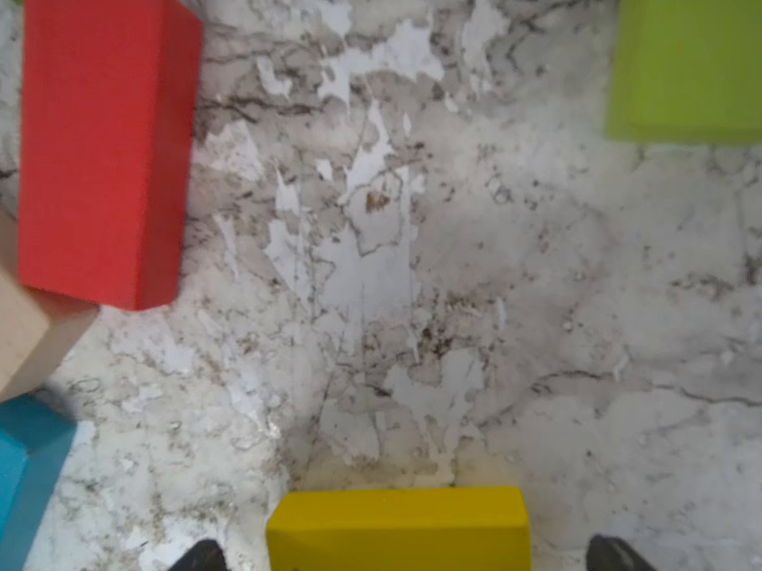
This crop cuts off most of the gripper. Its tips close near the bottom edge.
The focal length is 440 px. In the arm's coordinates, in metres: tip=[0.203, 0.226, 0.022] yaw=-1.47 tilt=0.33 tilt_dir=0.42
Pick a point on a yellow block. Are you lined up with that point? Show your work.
Yellow block: at (402, 567)
Spot straight below the gripper: (400, 562)
Error right in the picture ≈ 0.000 m
Error up in the picture ≈ -0.001 m
Picture right, in the arm's axes = (cos(yaw), sin(yaw)) = (cos(-1.47), sin(-1.47)) = (0.101, -0.995)
Picture up, in the arm's axes = (-sin(yaw), cos(yaw)) = (0.995, 0.101)
Move = error right * picture right + error up * picture up = 0.000 * (0.101, -0.995) + (-0.001) * (0.995, 0.101) = (-0.001, 0.000) m
Goal = tip + move = (0.203, 0.226) + (-0.001, 0.000) = (0.202, 0.226) m
Distance to move = sqrt((-0.001)^2 + 0.000^2) = 0.001 m
Lined up (within 0.02 m)? 0.001 < 0.02, so yes
